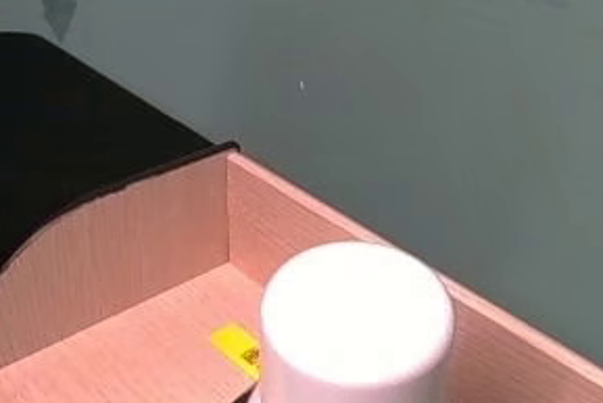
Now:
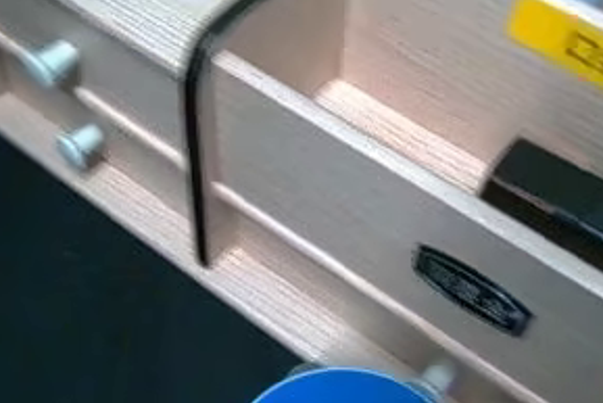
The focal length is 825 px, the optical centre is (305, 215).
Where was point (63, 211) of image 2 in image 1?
out of view
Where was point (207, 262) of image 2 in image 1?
out of view
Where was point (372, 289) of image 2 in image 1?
out of view
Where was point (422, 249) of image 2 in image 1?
out of view
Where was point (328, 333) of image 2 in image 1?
out of view
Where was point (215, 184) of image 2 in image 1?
out of view
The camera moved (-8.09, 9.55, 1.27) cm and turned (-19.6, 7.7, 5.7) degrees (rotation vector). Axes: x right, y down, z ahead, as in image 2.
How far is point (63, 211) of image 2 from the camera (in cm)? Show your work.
In image 1: out of view, so can't triangulate
Depth ≈ 27.5 cm
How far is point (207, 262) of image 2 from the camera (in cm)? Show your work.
In image 1: out of view, so can't triangulate
Depth ≈ 25.6 cm
